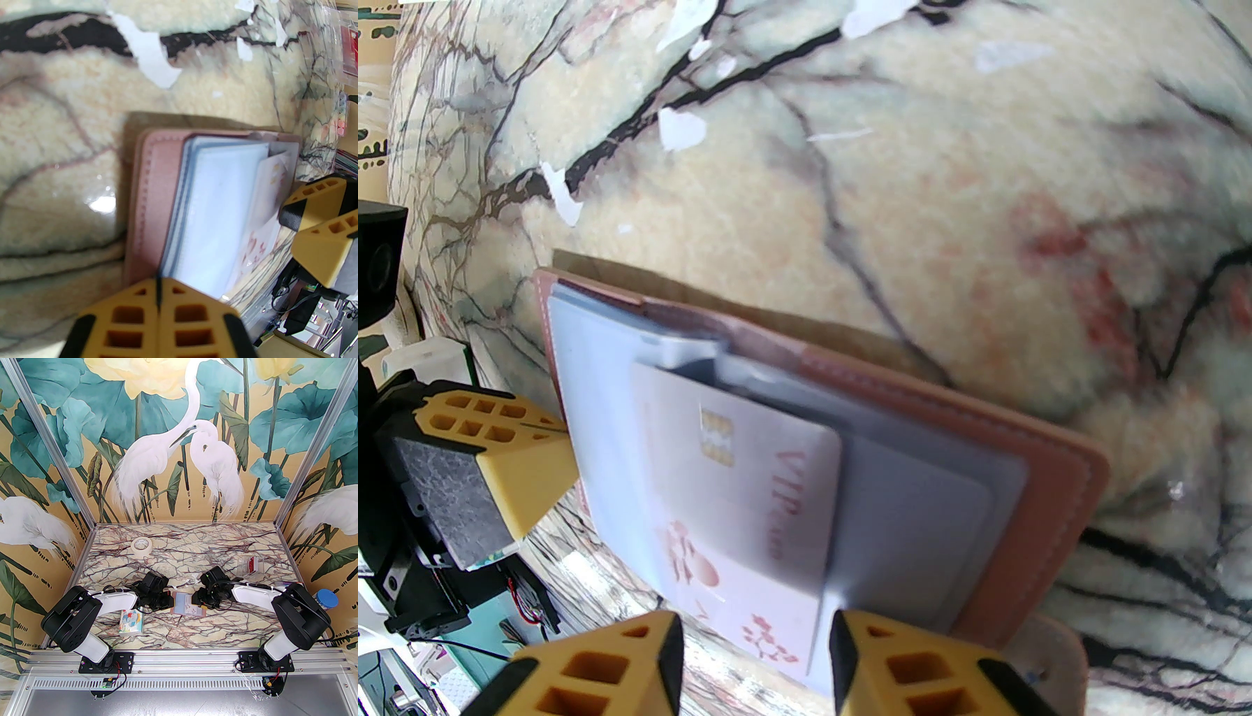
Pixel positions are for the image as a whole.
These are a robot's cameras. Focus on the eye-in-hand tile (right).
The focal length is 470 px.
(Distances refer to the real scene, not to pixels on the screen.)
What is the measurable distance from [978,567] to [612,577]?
17.9cm

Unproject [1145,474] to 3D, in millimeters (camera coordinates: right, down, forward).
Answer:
(62, 18, 54)

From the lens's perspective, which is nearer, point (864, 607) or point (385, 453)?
point (864, 607)

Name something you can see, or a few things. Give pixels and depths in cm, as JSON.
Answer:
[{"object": "white credit card", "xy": [750, 490], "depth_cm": 9.7}]

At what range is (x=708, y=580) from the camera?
12.1 centimetres

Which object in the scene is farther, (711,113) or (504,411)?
(504,411)

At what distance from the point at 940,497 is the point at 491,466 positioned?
0.124m

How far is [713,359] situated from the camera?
96 millimetres

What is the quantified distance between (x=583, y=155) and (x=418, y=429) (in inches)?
4.06

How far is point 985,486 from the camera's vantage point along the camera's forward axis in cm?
6.7

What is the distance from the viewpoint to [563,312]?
127mm

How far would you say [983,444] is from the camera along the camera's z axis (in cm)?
6.7

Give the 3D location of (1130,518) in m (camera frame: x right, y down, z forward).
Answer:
(0.063, 0.027, 0.057)

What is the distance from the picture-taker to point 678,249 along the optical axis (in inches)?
4.10

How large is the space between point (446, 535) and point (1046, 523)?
0.571 feet

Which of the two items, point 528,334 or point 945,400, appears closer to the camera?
point 945,400

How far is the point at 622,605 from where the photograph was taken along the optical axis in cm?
20.4

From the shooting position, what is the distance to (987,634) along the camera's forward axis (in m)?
0.074
